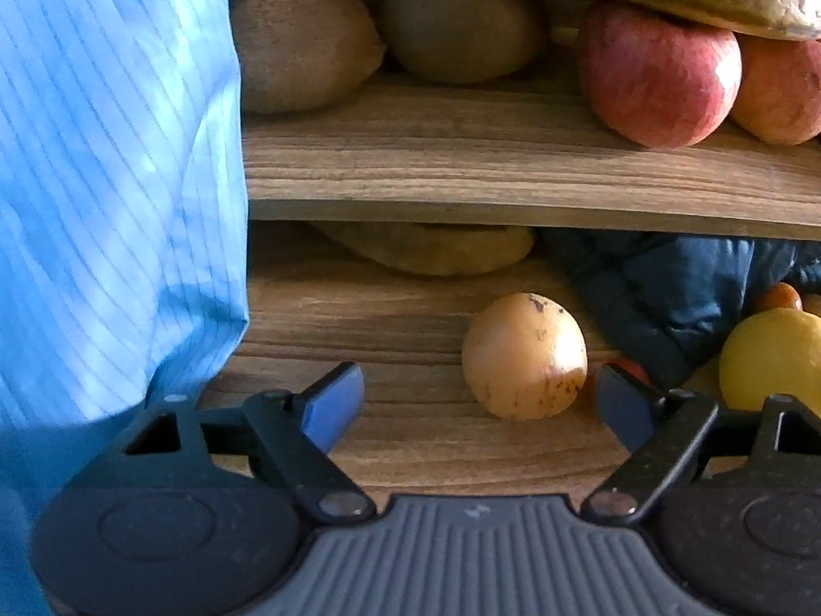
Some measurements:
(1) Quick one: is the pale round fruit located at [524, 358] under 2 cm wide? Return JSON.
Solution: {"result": false}
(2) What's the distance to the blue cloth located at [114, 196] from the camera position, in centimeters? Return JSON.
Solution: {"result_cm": 8.5}
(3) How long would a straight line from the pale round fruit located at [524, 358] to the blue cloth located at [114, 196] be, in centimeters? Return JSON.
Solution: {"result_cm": 13.4}
